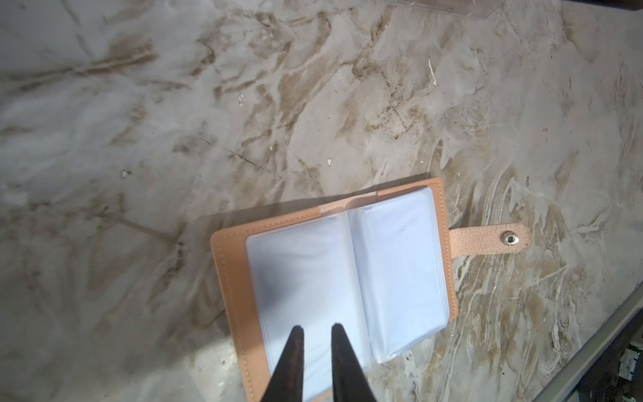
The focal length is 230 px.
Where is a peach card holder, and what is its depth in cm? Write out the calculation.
Position in the image: (349, 261)
Edge pixels: (358, 195), (398, 353)
Size in the image = √((398 − 358)² + (353 − 195)²) = 163 px
Physical size ≈ 9.9 cm
Depth = focal length × physical size / size in the image = 230 × 9.9 / 163 = 14.0 cm
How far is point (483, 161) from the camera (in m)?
0.19
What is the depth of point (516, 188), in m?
0.21
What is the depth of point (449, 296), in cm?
17.0
